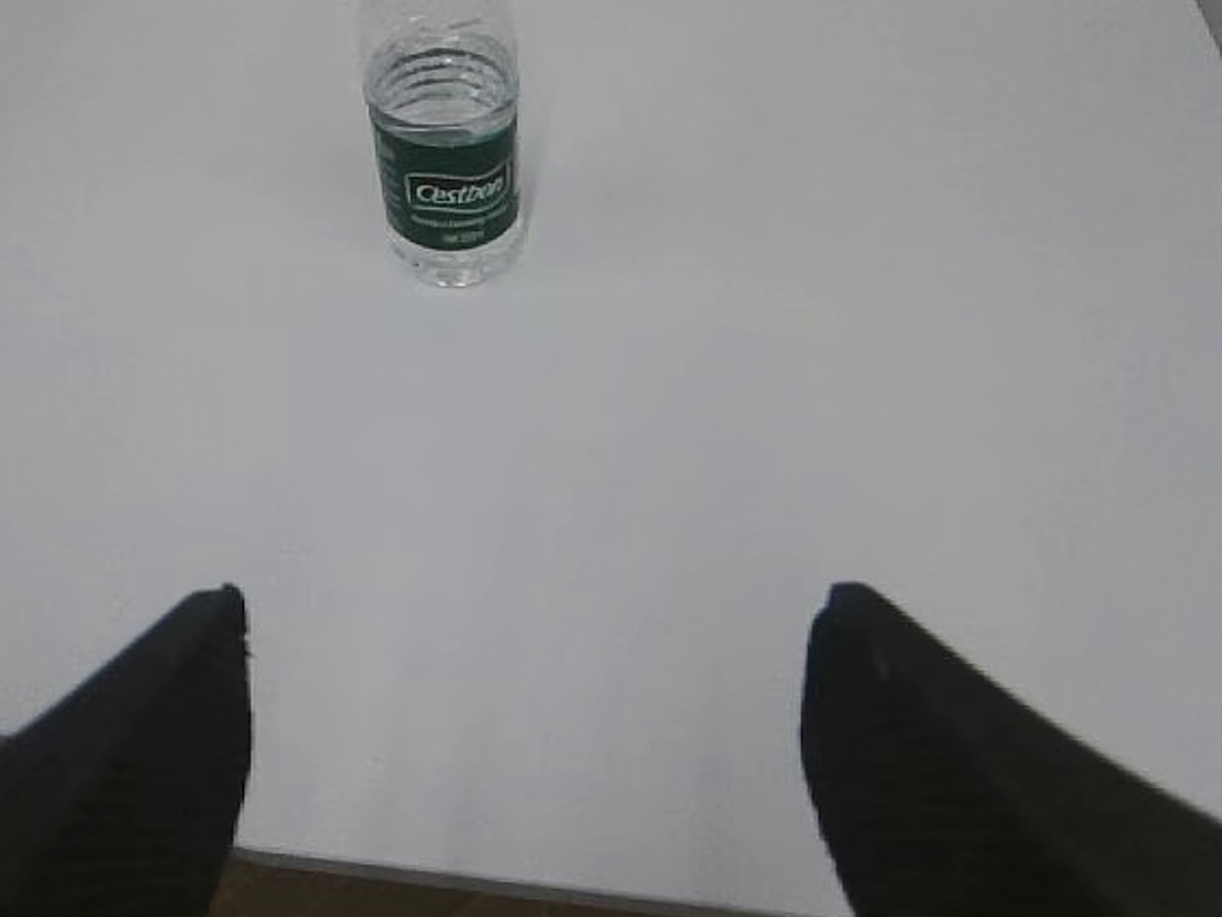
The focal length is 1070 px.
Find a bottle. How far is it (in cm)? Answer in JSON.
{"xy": [439, 55], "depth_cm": 38.3}
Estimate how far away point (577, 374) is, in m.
0.432
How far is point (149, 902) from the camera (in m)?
0.091
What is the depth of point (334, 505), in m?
0.395
